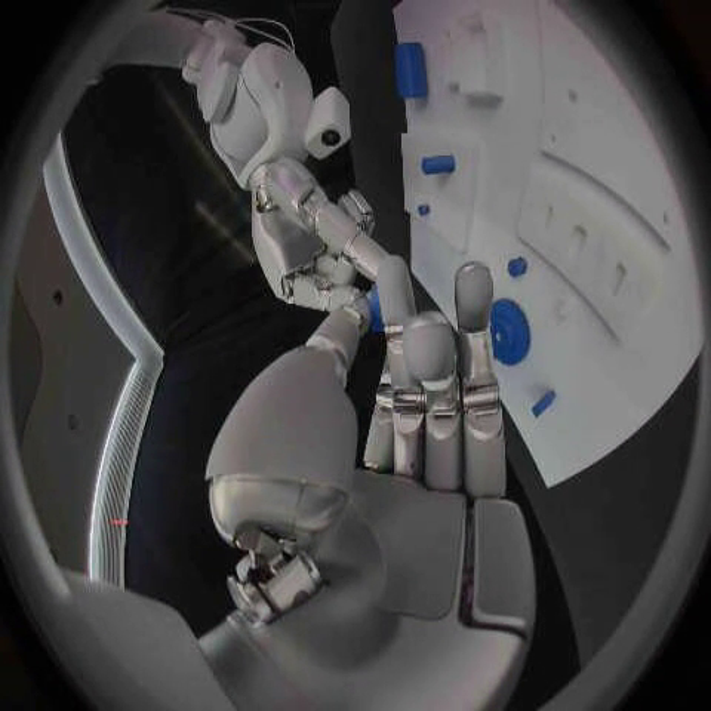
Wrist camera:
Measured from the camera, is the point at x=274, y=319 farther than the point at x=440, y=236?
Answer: yes
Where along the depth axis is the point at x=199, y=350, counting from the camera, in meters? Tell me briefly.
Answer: Maybe 1.185 metres.
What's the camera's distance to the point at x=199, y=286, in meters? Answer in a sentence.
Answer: I'd estimate 1.139 metres.
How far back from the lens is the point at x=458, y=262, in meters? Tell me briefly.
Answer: Roughly 0.243 metres from the viewpoint.
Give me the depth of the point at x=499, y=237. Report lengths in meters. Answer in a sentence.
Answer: I'd estimate 0.161 metres.
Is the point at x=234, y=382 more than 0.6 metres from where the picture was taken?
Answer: yes
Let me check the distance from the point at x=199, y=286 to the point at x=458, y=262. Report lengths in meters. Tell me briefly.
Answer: Somewhere around 1.592 metres.
